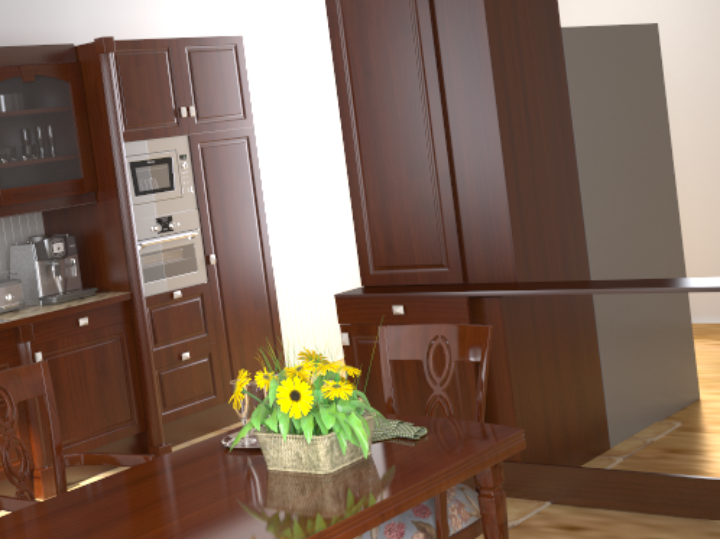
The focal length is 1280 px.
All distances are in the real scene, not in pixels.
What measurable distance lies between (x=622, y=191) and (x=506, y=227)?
94cm

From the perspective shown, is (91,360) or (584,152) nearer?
(584,152)

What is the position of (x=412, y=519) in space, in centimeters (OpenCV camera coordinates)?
(12, 56, 292)

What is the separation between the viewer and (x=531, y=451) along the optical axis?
4.92m

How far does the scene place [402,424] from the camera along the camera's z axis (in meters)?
2.96

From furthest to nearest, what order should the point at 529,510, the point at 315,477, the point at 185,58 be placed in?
1. the point at 185,58
2. the point at 529,510
3. the point at 315,477

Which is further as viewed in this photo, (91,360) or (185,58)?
(185,58)

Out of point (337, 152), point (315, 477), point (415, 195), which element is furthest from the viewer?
point (337, 152)

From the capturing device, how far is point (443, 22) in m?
4.88

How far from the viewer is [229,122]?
6.70 meters

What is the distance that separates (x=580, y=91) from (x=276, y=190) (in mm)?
2908

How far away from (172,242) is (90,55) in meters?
1.02

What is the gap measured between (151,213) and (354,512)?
13.4 feet

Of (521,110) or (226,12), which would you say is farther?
(226,12)

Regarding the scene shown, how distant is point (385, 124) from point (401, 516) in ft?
8.04

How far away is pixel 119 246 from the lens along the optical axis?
6105mm

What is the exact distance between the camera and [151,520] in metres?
2.47

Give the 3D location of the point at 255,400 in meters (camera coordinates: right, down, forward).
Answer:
(-0.24, 0.30, 2.95)

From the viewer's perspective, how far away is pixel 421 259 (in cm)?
510

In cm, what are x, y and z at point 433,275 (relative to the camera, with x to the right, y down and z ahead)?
(29, 2, 508)

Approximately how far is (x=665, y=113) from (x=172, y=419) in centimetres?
278

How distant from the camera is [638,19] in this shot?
797 centimetres

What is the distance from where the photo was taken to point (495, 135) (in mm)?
4830
